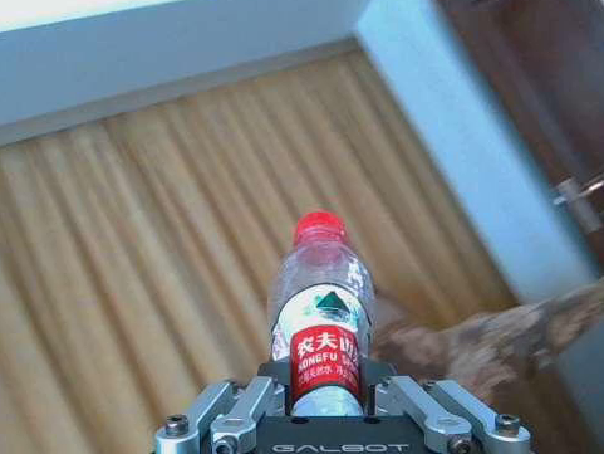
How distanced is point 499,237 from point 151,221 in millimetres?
1376

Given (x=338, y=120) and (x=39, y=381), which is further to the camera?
(x=338, y=120)

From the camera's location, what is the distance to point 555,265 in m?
1.83

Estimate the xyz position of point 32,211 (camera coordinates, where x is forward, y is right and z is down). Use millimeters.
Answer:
(1734, -949, -52)

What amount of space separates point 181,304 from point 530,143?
1.37 metres

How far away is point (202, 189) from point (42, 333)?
0.79 m

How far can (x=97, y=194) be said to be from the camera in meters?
1.83

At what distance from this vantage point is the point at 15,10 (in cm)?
132.8

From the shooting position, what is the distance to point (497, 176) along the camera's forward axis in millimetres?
1929

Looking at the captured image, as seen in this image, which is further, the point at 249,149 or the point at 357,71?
the point at 357,71

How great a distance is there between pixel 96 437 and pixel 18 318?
17.97 inches

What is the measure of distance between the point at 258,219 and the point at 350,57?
1.02 metres

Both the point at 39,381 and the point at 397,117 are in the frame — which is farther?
the point at 397,117

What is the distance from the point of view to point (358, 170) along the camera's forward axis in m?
2.28

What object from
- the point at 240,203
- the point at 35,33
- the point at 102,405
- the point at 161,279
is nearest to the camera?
the point at 35,33

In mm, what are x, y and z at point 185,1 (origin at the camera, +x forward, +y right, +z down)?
(1556, -358, -688)

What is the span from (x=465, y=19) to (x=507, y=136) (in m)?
0.45

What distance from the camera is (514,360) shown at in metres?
1.19

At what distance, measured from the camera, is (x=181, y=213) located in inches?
75.37

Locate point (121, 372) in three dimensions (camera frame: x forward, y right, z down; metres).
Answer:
(1.606, -0.599, 0.483)

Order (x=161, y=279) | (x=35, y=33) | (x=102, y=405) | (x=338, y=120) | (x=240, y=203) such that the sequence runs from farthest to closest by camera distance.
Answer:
(x=338, y=120), (x=240, y=203), (x=161, y=279), (x=102, y=405), (x=35, y=33)

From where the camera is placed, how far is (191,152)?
2.04 m

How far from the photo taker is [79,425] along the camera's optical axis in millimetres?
1491
